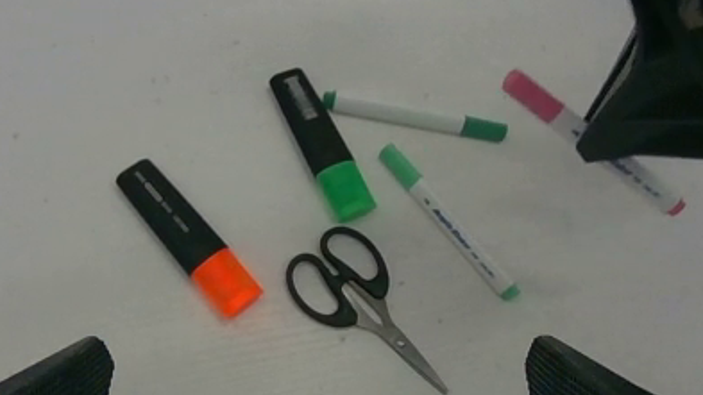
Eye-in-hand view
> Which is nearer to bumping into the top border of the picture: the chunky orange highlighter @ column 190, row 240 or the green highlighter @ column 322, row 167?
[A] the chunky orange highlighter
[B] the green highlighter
B
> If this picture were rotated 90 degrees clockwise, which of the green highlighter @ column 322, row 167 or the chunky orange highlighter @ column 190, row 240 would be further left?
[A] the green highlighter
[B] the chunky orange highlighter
B
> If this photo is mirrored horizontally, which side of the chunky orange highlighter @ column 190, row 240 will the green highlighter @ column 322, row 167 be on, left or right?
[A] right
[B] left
B
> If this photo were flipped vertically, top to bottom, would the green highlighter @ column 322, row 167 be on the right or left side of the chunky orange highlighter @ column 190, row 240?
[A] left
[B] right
B
